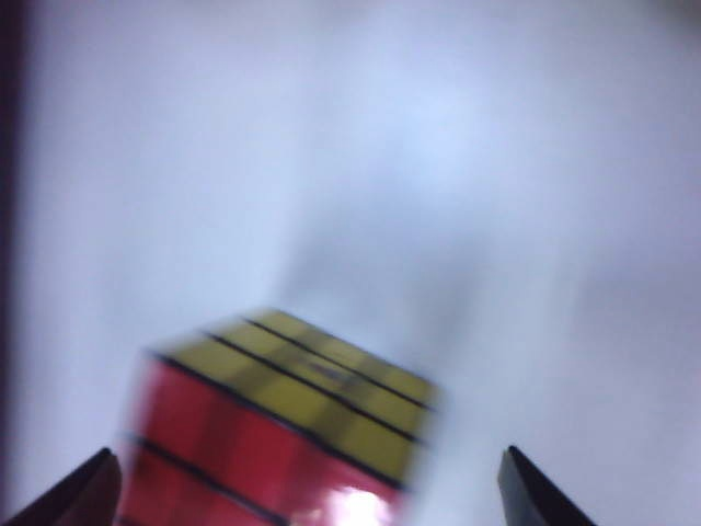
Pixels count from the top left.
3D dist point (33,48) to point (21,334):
10 centimeters
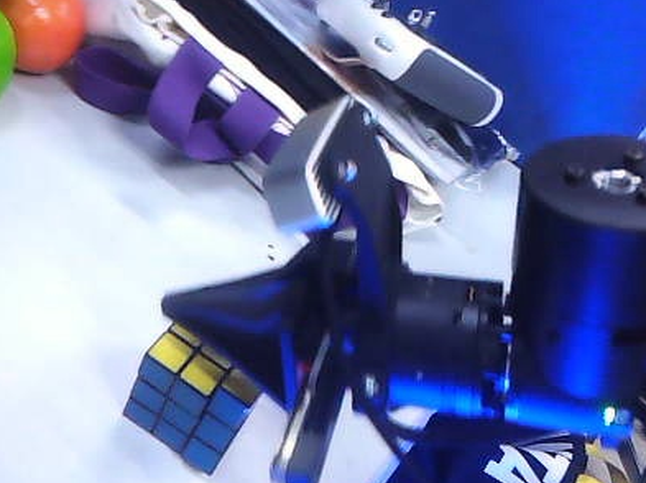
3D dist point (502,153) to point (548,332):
51 centimeters
